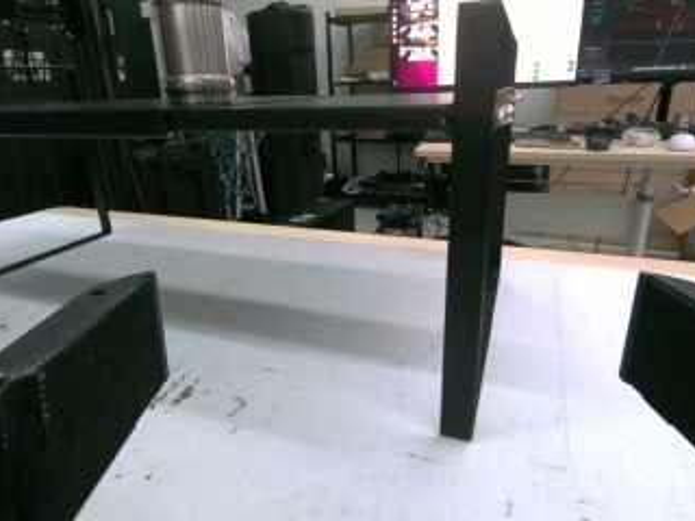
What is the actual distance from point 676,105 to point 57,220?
7.712 ft

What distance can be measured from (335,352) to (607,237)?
1.798 meters

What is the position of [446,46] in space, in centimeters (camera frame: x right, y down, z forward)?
(32.6, -70.6, 154.7)

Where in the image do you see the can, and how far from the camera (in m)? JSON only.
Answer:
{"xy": [194, 48], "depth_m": 0.267}

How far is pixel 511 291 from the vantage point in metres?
0.364

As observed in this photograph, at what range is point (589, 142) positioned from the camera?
1.214 m

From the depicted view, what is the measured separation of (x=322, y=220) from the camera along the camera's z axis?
69.46 inches

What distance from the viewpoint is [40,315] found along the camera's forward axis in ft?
1.156

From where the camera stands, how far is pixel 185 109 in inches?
8.49

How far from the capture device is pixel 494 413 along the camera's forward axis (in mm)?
233

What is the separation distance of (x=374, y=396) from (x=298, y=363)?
0.179 ft

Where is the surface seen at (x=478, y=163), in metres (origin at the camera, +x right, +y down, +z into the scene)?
(0.048, -0.035, 0.171)

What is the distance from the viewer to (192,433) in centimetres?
22.8

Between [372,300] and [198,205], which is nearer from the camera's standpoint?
[372,300]

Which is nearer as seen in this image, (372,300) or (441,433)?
(441,433)

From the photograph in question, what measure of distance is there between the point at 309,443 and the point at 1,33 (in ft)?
7.098

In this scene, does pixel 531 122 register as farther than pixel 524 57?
Yes

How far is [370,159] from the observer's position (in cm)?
342.0
